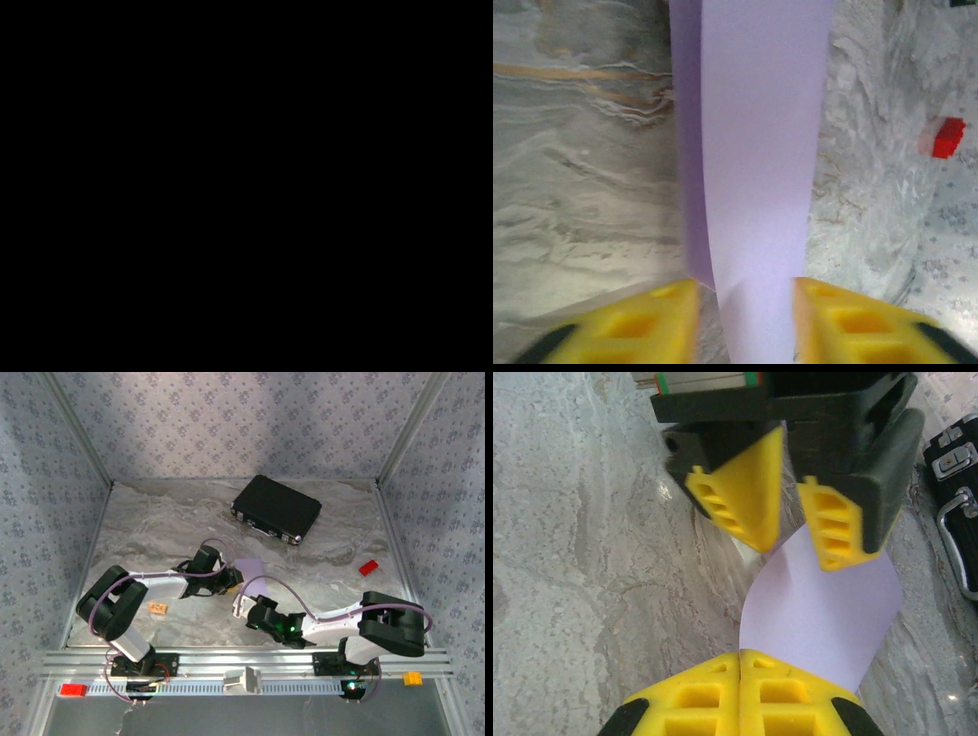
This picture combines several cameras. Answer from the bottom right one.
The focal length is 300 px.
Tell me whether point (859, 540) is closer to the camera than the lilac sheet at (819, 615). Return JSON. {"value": true}
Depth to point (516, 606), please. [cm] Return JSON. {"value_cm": 11.3}
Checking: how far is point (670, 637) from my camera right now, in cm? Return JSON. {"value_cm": 13.7}
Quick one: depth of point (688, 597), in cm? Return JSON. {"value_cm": 14.9}
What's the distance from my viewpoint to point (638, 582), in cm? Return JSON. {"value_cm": 13.9}
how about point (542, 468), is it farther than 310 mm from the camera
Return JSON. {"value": false}
